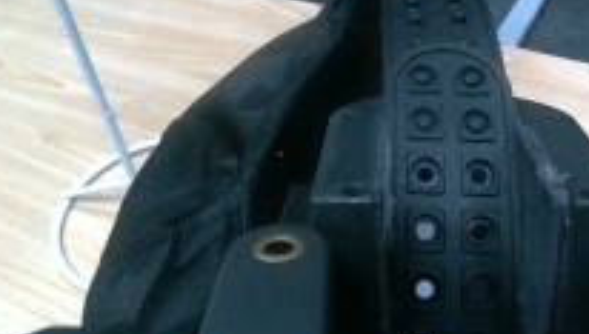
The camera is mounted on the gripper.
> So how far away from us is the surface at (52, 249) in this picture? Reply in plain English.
In this image, the depth of the surface at (52, 249) is roughly 41.6 cm.
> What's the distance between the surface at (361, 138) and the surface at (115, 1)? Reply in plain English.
Straight-line distance, the surface at (361, 138) to the surface at (115, 1): 60.2 cm.
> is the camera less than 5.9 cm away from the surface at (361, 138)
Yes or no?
No
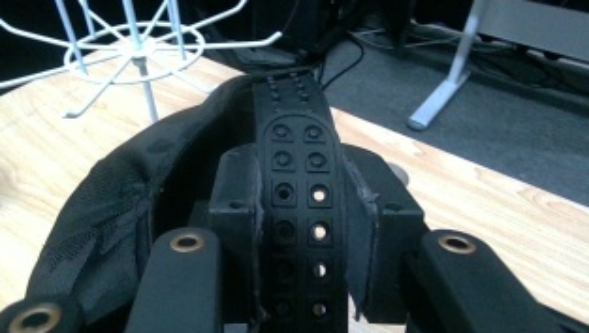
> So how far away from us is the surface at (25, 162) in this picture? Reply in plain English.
In this image, the depth of the surface at (25, 162) is roughly 48.6 cm.
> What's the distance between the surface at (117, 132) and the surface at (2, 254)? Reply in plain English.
Straight-line distance, the surface at (117, 132) to the surface at (2, 254): 20.8 cm.
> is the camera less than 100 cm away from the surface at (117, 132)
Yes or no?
Yes
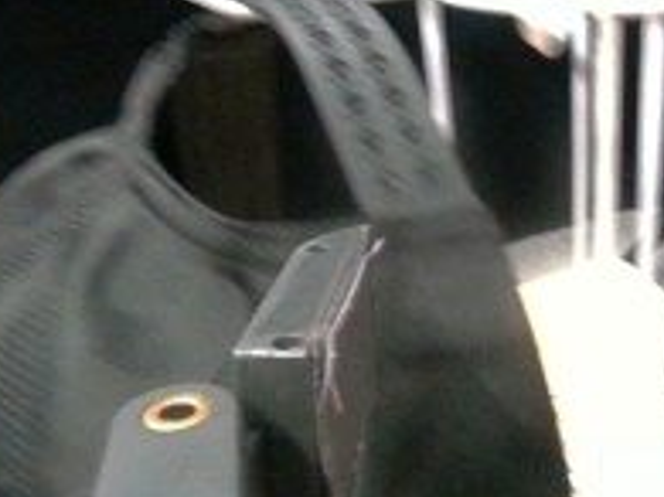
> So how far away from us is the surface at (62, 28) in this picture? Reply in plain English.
In this image, the depth of the surface at (62, 28) is roughly 123.4 cm.
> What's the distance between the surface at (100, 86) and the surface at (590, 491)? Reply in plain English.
Straight-line distance, the surface at (100, 86) to the surface at (590, 491): 105.2 cm.
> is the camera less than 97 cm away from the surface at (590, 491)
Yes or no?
Yes
